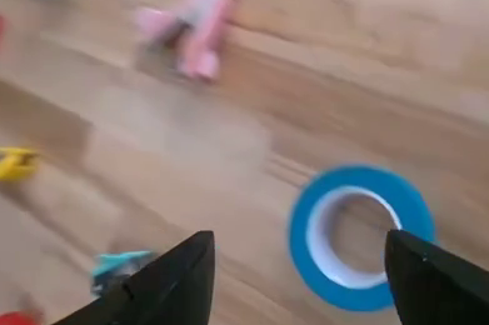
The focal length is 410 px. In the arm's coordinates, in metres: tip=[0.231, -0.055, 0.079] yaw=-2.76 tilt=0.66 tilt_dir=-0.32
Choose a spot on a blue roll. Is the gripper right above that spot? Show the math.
Blue roll: at (360, 236)
Where the gripper would land: (388, 224)
Error right in the picture ≈ -0.013 m
Error up in the picture ≈ -0.006 m
Picture right, in the arm's axes = (cos(yaw), sin(yaw)) = (cos(-2.76), sin(-2.76)) = (-0.928, -0.372)
Picture up, in the arm's axes = (-sin(yaw), cos(yaw)) = (0.372, -0.928)
Move = error right · picture right + error up · picture up = -0.013 · (-0.928, -0.372) + (-0.006) · (0.372, -0.928) = (0.010, 0.010) m
Goal = tip + move = (0.231, -0.055) + (0.010, 0.010) = (0.241, -0.045) m
Length of the move = √(0.010² + 0.010²) = 0.014 m
Lined up (within 0.02 m)? 0.014 < 0.02, so yes
